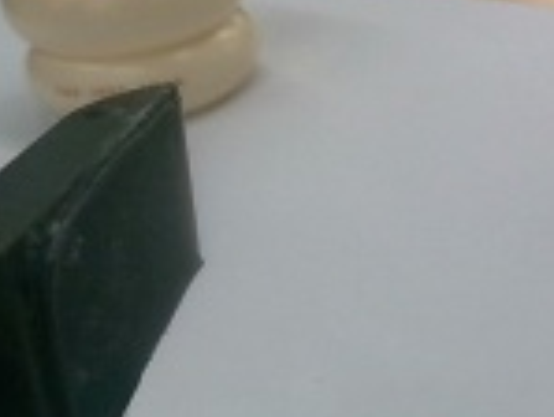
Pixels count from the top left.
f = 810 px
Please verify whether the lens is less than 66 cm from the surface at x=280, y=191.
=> Yes.
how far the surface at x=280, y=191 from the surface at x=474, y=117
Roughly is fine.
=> They're about 9 cm apart.
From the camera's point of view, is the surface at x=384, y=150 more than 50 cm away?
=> No.
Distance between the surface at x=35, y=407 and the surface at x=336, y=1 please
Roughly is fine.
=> Just about 43 cm.
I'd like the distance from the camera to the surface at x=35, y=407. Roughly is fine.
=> Around 8 cm.
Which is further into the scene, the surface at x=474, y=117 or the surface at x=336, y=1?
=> the surface at x=336, y=1
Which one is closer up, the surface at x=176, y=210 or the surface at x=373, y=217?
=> The surface at x=176, y=210 is the nearer one.
